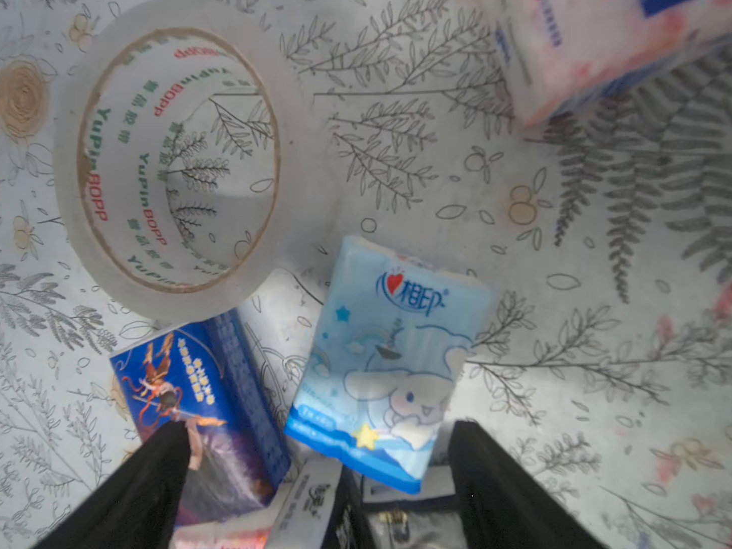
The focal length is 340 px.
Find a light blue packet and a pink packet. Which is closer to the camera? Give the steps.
Light blue packet: at (390, 363), depth: about 11.0 cm
Pink packet: at (625, 24), depth: about 8.8 cm
Compare the depths: 8.8 < 11.0
Answer: pink packet
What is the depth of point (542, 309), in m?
0.124
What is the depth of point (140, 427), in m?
0.141
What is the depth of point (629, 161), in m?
0.114
